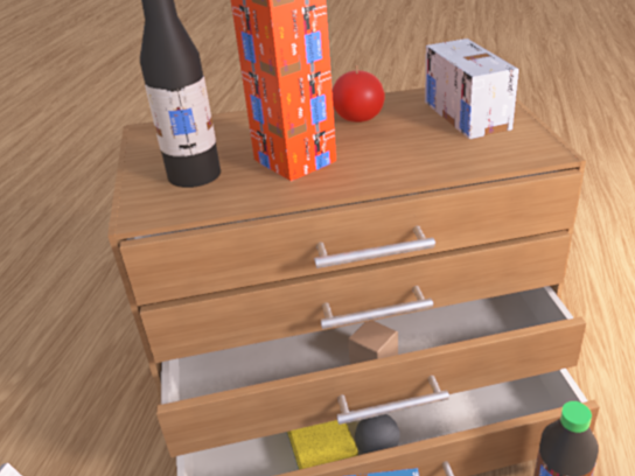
Operator: Of the cube at pixel column 372, row 342 and the box at pixel column 285, row 69, is the latter farther from the camera? Yes or no?
Robot: No.
Operator: How far apart, point to point, are the bottle at pixel column 565, row 461 and the box at pixel column 285, row 69?
Robot: Approx. 19.8 inches.
Operator: Quick sanity check: point column 201, row 413 more than 10 inches out from the camera? Yes or no?
Robot: Yes.
Operator: What distance is the bottle at pixel column 565, row 461 from the camera at?
Robot: Approx. 26.2 inches.
Operator: What is the depth value of point column 507, row 78?
Robot: Approx. 29.4 inches.
Operator: What's the z-distance of point column 237, row 431 from the camera?
Robot: Approx. 29.4 inches.
